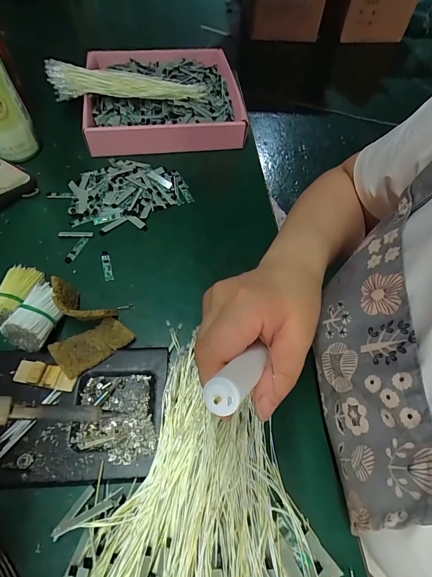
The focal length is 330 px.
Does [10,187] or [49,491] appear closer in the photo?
[49,491]

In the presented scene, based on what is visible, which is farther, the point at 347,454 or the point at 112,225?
the point at 112,225

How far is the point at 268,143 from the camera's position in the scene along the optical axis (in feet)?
6.355

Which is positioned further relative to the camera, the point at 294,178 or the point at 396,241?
the point at 294,178

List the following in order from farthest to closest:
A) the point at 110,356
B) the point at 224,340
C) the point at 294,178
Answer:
the point at 294,178 → the point at 110,356 → the point at 224,340

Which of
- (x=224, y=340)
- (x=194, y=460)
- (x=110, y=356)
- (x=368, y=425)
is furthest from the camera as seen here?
(x=110, y=356)

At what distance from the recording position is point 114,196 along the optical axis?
396mm

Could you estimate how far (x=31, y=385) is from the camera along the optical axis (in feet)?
0.879

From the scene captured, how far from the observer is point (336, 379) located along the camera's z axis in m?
0.244

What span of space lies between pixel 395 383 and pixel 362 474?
0.206 ft

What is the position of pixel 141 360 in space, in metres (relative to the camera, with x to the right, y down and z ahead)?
(-0.065, 0.063, 0.287)

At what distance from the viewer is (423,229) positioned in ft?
0.708

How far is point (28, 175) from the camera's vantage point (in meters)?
0.405

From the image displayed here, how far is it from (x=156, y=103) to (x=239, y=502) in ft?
1.622

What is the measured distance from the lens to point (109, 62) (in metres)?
0.549

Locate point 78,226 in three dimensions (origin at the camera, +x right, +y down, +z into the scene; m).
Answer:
(-0.159, -0.071, 0.379)

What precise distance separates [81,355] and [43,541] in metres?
0.129

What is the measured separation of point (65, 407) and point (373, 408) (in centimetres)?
18.5

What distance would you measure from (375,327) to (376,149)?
0.189 m

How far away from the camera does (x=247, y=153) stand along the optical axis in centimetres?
47.2

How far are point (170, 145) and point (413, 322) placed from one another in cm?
37.5

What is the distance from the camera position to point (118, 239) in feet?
1.211

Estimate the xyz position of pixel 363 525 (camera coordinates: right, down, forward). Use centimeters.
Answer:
(8.8, 14.2, 19.8)
